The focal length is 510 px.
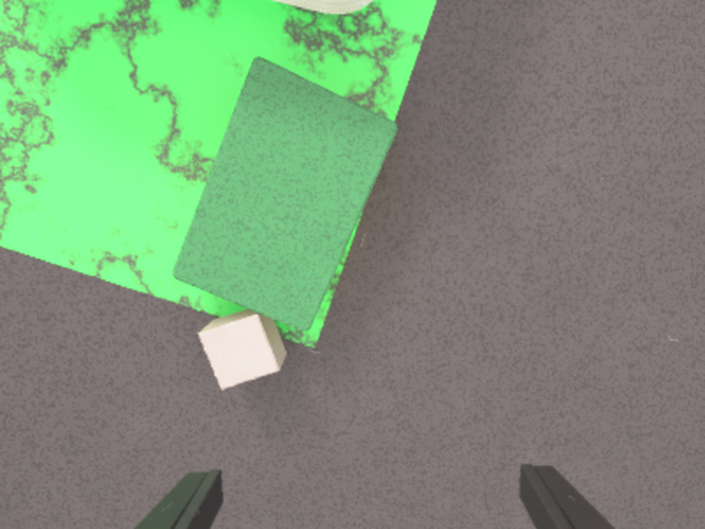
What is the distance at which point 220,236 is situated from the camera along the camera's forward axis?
8.30 inches

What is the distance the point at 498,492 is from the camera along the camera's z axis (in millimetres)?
255

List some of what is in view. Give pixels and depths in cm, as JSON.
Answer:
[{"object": "sponge", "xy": [283, 195], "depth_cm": 20.9}, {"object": "block", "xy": [243, 347], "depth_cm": 21.7}]

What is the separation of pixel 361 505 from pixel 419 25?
0.755 ft

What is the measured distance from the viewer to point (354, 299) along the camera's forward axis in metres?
0.242

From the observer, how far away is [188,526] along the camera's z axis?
0.085 m

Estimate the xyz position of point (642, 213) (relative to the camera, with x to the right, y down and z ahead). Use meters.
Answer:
(0.139, -0.024, 0.237)

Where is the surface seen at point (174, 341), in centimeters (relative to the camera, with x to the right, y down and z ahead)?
(-8.3, 3.7, 24.4)

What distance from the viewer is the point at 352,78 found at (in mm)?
229

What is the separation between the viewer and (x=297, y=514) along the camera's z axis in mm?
256

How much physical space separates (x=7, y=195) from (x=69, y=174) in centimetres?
2.8

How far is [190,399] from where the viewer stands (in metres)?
0.248

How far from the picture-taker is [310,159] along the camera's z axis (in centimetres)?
20.7
